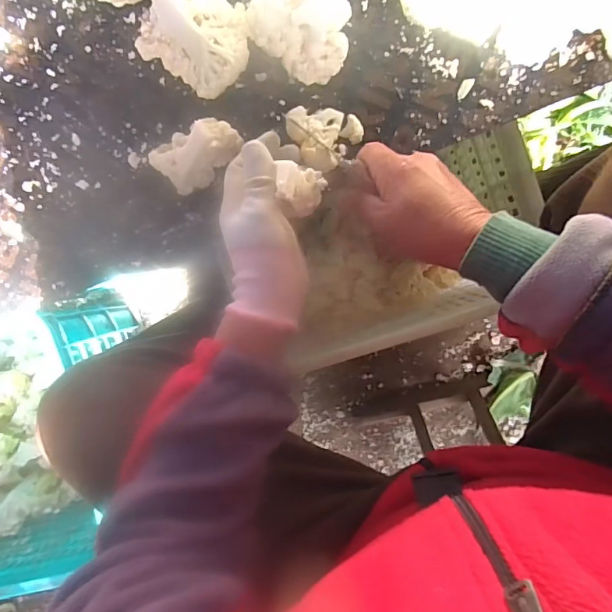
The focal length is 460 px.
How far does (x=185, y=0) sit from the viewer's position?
355mm

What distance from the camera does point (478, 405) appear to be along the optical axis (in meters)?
0.778

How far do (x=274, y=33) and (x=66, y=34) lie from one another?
0.218 m

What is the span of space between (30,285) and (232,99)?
280mm

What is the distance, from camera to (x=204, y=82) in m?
0.396

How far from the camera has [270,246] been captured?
31.9 cm

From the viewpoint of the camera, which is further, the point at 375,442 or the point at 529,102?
the point at 375,442

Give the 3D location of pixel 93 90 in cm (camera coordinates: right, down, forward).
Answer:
(-20.8, -21.2, 43.1)

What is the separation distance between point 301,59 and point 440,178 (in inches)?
6.38

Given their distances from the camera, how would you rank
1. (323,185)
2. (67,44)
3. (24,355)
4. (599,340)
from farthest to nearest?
(24,355) > (67,44) > (323,185) > (599,340)

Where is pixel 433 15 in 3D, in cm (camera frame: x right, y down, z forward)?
(20.5, -46.9, 74.0)

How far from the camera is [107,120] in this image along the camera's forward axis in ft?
1.411

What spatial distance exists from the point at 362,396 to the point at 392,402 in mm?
53

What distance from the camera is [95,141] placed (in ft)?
1.425

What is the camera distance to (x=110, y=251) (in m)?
0.447

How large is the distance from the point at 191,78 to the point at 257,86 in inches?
2.40

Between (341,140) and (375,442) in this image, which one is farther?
(375,442)

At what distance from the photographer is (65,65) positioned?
1.408 ft

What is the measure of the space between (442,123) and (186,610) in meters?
0.425

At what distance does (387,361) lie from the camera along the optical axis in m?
0.813

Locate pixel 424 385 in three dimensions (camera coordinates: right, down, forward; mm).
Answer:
(206, 139, 814)

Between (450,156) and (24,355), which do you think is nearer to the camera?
(450,156)

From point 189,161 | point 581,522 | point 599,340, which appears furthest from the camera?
point 189,161
